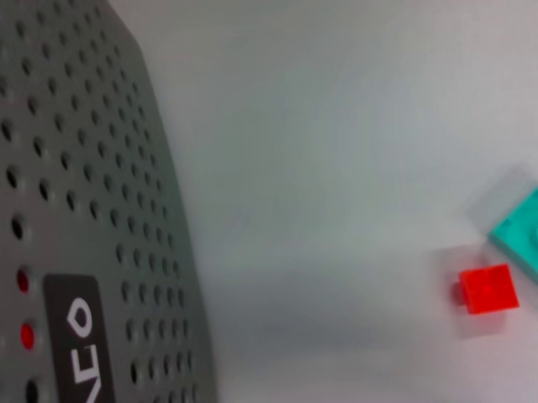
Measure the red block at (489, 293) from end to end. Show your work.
Actual size ~ 1.5 cm
Edge pixels: (484, 267), (492, 310)
Size in pixels = sqrt((492 - 484)**2 + (310 - 267)**2) = 44 px
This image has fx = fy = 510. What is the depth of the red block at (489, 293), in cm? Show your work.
Depth = focal length * actual size / size in pixels = 510 * 1.5 / 44 = 17.4 cm
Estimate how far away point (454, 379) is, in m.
0.19
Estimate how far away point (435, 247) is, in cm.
19.7
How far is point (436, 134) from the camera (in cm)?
20.6
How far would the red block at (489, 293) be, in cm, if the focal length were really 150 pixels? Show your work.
Depth = focal length * actual size / size in pixels = 150 * 1.5 / 44 = 5.1 cm
